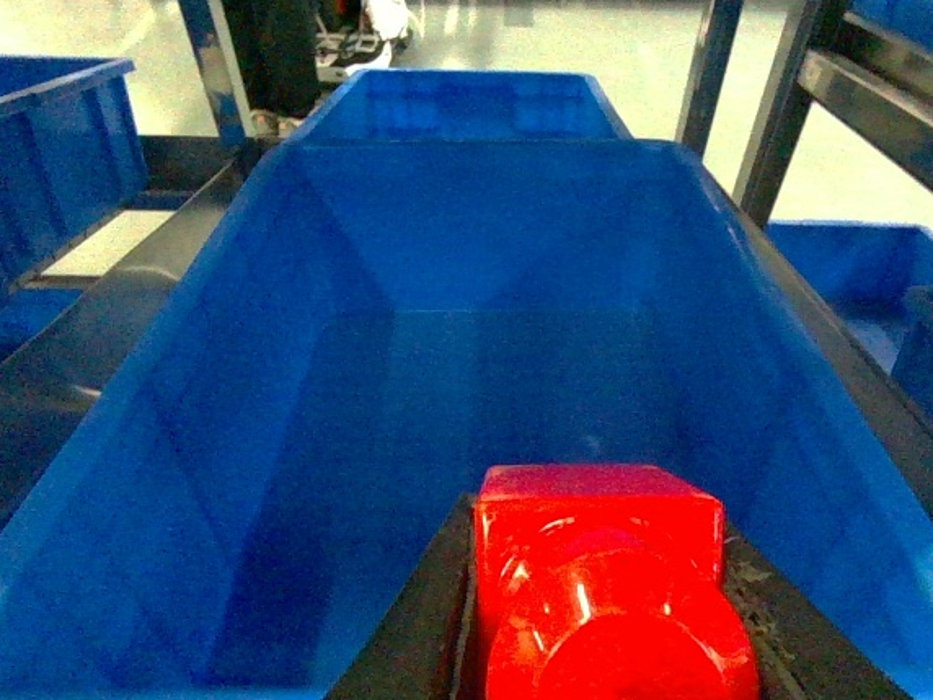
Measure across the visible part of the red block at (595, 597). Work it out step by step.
Physical size ≈ 2.8 cm
Edges: (477, 597), (726, 597)
Apparent size = 726 − 477 = 249 px
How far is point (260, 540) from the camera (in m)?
0.404
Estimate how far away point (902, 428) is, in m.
0.456
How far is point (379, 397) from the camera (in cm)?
52.4
